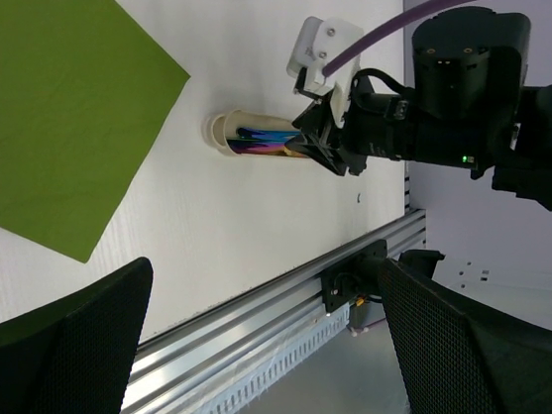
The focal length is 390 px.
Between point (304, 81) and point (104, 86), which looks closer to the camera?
point (304, 81)

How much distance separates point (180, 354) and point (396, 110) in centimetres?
31.4

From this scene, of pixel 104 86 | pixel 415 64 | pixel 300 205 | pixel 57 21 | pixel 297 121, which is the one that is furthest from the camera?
pixel 300 205

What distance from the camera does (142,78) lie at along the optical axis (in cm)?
34.4

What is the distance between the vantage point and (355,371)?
0.684 meters

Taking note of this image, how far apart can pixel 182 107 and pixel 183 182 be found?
7.3cm

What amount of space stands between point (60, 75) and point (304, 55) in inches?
7.31

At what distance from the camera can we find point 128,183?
34.3 cm

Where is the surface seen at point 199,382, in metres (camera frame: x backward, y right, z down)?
(-0.419, -0.083, 0.192)

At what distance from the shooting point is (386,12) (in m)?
0.681

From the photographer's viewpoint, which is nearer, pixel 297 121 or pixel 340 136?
pixel 340 136

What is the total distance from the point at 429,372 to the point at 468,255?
83.1 centimetres

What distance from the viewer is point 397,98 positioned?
322 mm

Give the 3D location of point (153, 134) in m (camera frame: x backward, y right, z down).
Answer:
(-0.356, -0.113, -0.067)

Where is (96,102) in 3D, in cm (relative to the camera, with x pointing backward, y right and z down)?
(-31.6, -14.7, -8.5)

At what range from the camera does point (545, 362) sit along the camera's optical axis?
58mm

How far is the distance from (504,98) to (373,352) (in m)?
0.579

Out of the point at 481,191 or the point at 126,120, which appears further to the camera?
the point at 481,191

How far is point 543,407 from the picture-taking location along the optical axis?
61 millimetres

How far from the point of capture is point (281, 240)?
50.9 cm

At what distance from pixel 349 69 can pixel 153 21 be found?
0.186 meters

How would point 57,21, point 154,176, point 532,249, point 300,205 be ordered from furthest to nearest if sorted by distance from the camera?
point 532,249
point 300,205
point 154,176
point 57,21

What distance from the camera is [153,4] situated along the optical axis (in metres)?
0.347
